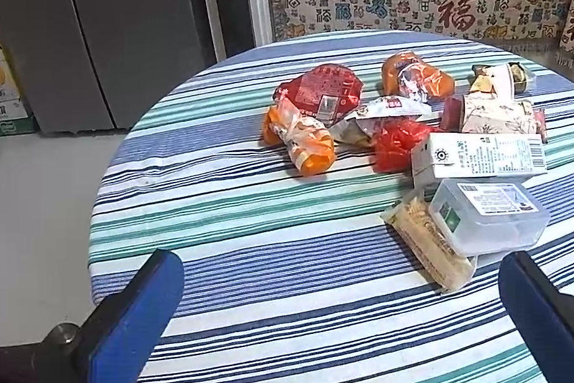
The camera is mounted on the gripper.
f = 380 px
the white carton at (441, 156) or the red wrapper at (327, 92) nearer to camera The white carton.
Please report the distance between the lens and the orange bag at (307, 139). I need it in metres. Approx. 0.358 m.
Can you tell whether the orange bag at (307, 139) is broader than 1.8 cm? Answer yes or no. Yes.
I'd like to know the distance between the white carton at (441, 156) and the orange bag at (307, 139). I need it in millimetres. Approx. 128 mm.
